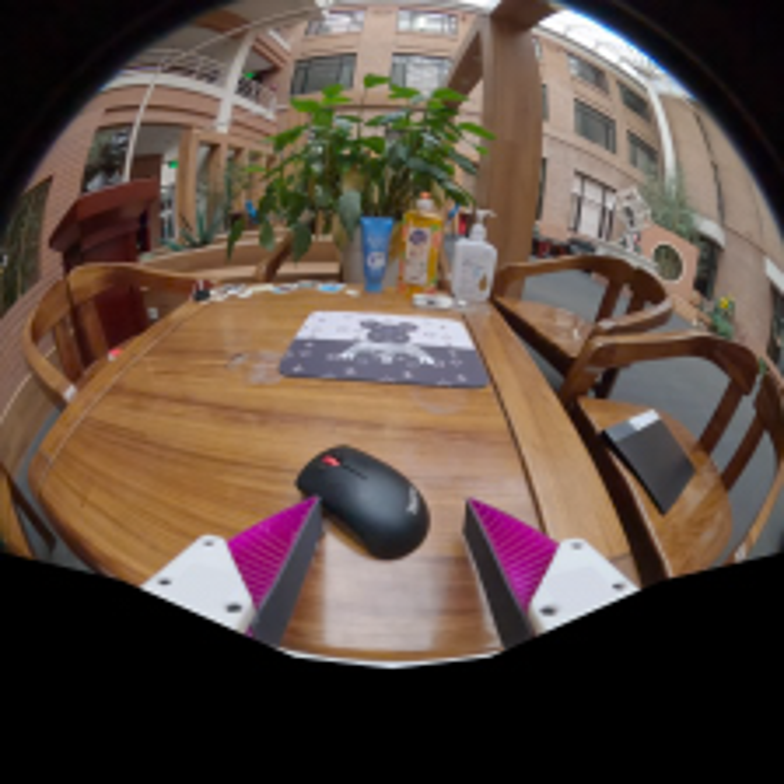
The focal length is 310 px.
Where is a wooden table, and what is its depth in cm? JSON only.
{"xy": [176, 439], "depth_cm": 23.8}
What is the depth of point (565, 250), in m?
5.376
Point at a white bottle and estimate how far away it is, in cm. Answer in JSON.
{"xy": [470, 264], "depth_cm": 57.5}
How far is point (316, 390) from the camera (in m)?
0.322
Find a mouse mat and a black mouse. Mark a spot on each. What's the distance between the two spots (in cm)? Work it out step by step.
Mouse mat: at (383, 348), depth: about 40.9 cm
Black mouse: at (362, 498), depth: about 18.3 cm
Gap across the image: about 12.5 cm
Depth gap = 40.9 - 18.3 = 22.6 cm
Straight-line distance = sqrt(gap across the image^2 + depth gap^2) = sqrt(12.5^2 + 22.6^2) = 25.8 cm
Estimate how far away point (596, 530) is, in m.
0.186
